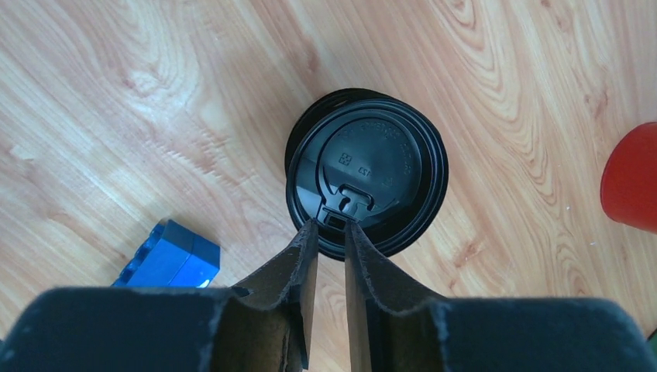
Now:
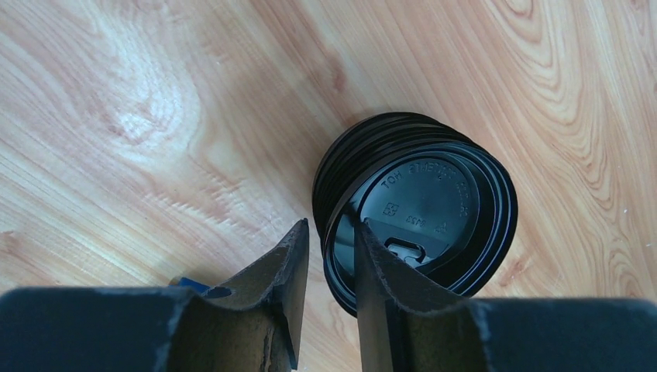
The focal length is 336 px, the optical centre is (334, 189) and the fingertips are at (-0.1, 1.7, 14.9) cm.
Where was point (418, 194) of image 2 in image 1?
[368, 149]
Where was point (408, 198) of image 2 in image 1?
[360, 151]
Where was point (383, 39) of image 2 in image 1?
[351, 33]
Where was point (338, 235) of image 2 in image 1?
[301, 177]
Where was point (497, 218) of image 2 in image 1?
[433, 178]
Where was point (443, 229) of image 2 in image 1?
[390, 184]
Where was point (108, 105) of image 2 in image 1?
[124, 62]
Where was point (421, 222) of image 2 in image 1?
[371, 174]
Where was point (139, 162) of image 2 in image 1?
[144, 112]
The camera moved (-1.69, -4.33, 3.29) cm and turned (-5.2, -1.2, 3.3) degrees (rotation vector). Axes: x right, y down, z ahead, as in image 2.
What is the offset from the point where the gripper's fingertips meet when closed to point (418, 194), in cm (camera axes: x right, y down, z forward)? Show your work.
In image 1: (368, 149)
Lens distortion: small
With the camera's turn undone = (368, 149) rotated by (5.2, 1.2, -3.3) degrees = (372, 115)
Disparity in y = 115 - 194 = -79 px
Pixels from centre = 115 - 189 = -74 px
Depth = (focal length * move down - pixels from centre * move ahead) / disparity = (336 * (-4.33) - (-74) * 3.29) / (-79) = (-1454.88 - (-243.46)) / (-79) = -1211.42 / (-79) = 15.3 cm
Right of the camera = (x - centre x) * depth / focal length = (418 - 334) * 15.3 / 336 = 3.8 cm
Down from the camera = (y - centre y) * depth / focal length = (194 - 189) * 15.3 / 336 = 0.2 cm
Offset = (right, down, depth) - fingertips = (3.8, 0.2, 15.3) - (-0.1, 1.7, 14.9) = (3.9, -1.5, 0.4) cm
Between the fingers? maybe
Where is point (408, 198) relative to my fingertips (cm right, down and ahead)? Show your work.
In image 1: (360, 151)
Lens distortion: small
With the camera's turn undone = (360, 151) rotated by (5.2, 1.2, -3.3) degrees = (364, 118)
Disparity in y = 118 - 198 = -80 px
Pixels from centre = 118 - 189 = -71 px
Depth = (focal length * move down - pixels from centre * move ahead) / disparity = (336 * (-4.33) - (-71) * 3.29) / (-80) = (-1454.88 - (-233.59)) / (-80) = -1221.29 / (-80) = 15.3 cm
Right of the camera = (x - centre x) * depth / focal length = (408 - 334) * 15.3 / 336 = 3.4 cm
Down from the camera = (y - centre y) * depth / focal length = (198 - 189) * 15.3 / 336 = 0.4 cm
Offset = (right, down, depth) - fingertips = (3.4, 0.4, 15.3) - (-0.1, 1.7, 14.9) = (3.5, -1.3, 0.4) cm
Between the fingers? maybe
